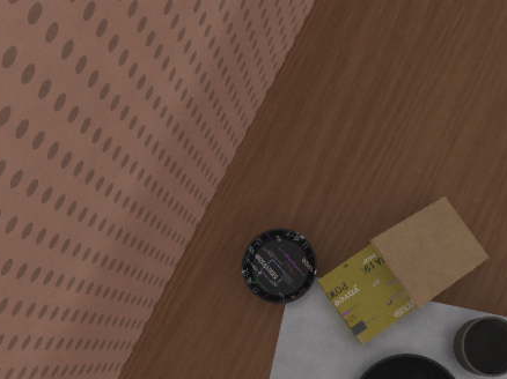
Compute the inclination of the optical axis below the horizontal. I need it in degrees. 78 deg
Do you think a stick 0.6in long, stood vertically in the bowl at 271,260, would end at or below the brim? Yes
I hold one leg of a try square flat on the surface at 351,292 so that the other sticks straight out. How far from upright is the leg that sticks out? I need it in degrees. 0 deg
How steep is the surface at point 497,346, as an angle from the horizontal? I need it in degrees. 0 deg
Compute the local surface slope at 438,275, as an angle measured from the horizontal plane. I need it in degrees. 37 deg
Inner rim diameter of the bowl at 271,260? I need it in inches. 3.9in
